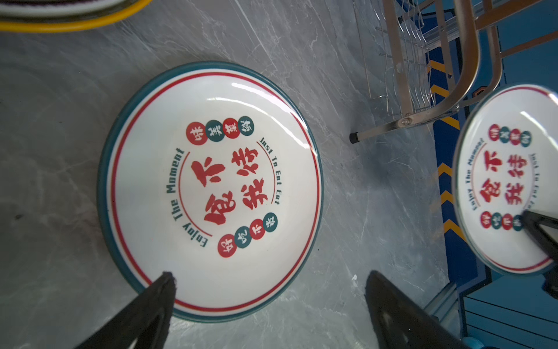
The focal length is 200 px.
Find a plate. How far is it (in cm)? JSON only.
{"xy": [210, 184], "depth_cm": 16.5}
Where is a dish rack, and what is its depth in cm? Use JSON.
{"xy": [413, 64], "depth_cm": 54.5}
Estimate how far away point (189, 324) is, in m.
0.151
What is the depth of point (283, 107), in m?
0.200
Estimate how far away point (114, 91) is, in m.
0.139
